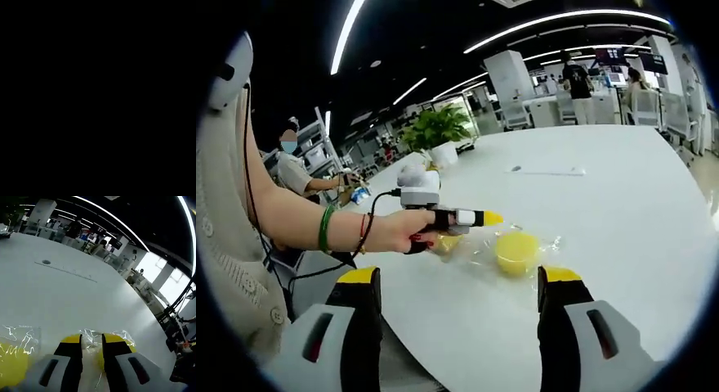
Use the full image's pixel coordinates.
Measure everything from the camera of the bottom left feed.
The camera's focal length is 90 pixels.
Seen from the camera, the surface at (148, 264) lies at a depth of 4.45 m.
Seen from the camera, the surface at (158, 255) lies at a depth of 3.95 m.
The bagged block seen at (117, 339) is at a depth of 0.08 m.
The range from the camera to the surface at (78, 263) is 0.47 m.
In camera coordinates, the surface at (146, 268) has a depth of 4.54 m.
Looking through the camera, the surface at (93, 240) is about 2.94 m away.
